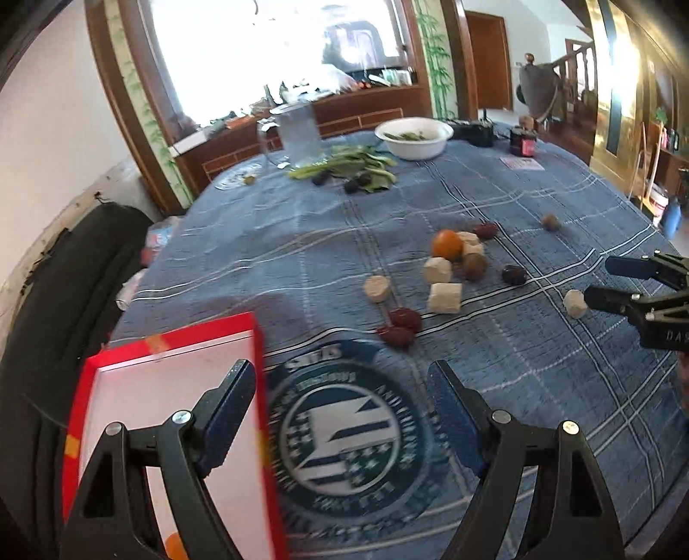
A string stretched from point (181, 320) to point (126, 337) would measure 10.5 cm.
From the look of it, point (532, 197) is 29.8 cm from the camera.
Checking point (126, 337) against point (414, 449), the one with less depth is point (414, 449).
Comparing how far point (545, 246) and point (341, 64) are from the camera, the farther is point (341, 64).
The nearer to the camera, of point (297, 164) and point (181, 320), is point (181, 320).
In the real scene, point (532, 197) and point (414, 449) are separated by 36.6 cm, point to point.
The estimated distance from point (341, 64) to point (545, 246) is 120.0 cm.
